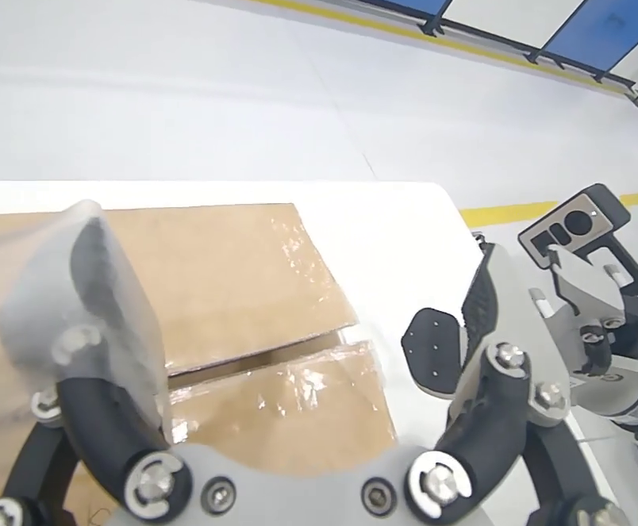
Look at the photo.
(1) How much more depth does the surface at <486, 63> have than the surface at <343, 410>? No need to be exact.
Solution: Approximately 2.9 m.
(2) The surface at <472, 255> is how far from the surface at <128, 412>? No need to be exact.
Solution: Approximately 0.6 m.
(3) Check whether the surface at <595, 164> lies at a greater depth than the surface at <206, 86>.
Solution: Yes.
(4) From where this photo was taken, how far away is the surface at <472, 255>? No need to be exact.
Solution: Approximately 0.6 m.
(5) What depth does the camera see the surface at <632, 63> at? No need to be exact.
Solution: Approximately 4.2 m.
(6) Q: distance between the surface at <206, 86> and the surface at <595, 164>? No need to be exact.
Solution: Approximately 3.0 m.
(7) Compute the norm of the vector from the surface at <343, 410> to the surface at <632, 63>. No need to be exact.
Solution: Approximately 5.9 m.
